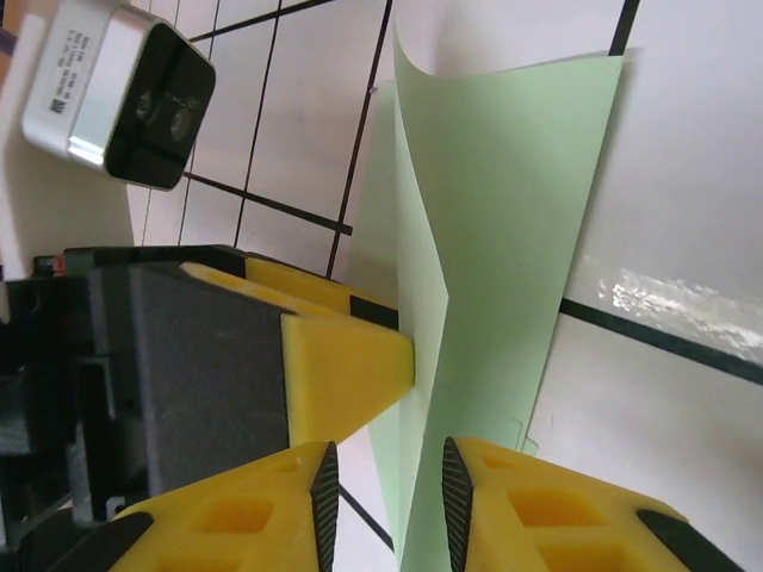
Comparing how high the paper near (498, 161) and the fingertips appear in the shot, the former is higher.
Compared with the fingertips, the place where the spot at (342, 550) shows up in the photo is lower.
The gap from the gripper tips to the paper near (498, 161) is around 93 millimetres.
